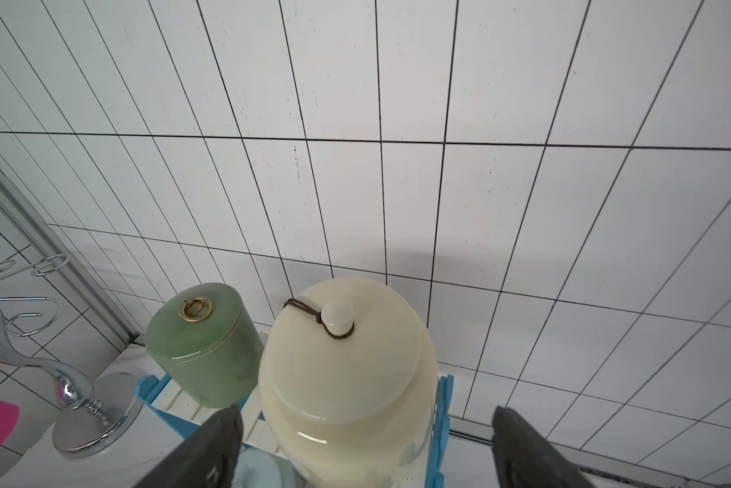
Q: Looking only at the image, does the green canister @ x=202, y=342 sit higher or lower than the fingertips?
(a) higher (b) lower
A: (a)
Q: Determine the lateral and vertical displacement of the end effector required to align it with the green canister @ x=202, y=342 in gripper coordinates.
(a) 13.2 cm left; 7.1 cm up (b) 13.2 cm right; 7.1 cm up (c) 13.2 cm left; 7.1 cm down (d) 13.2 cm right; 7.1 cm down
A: (c)
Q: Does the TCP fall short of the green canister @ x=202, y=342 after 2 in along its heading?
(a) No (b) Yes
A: (b)
